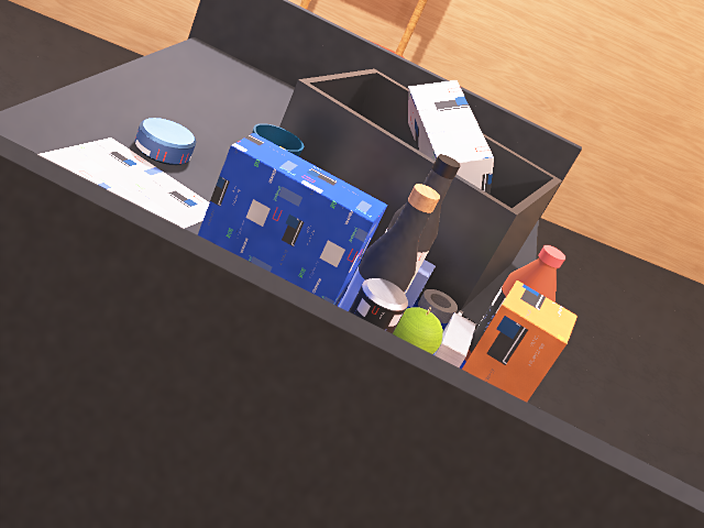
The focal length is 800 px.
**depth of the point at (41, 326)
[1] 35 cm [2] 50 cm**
2

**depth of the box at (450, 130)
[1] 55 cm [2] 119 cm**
2

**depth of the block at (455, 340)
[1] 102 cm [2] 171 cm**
1

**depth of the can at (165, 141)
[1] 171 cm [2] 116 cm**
2

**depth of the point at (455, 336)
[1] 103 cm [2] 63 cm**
1

